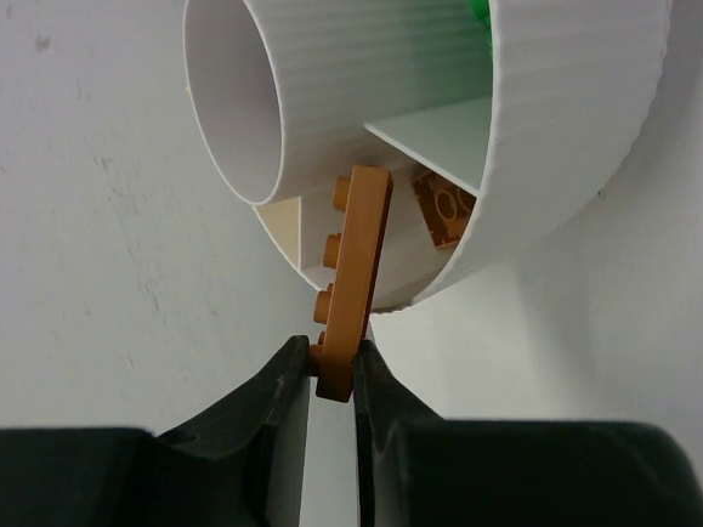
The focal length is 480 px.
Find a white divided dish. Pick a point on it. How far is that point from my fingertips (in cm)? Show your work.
Where the fingertips would meet: pixel (330, 350), depth ≈ 14.9 cm
White divided dish: pixel (310, 90), depth ≈ 11.4 cm
Forward = object depth − fingertip depth = 11.4 − 14.9 = -3.5 cm
Right of the fingertips ≈ -0.4 cm
Down from the fingertips ≈ -6.6 cm
Total distance = √(forward² + right² + down²) = √((-3.5)² + (-0.4)² + (-6.6)²) = 7.5 cm
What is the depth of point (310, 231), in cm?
18.0
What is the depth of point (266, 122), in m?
0.166
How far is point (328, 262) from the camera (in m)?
0.131
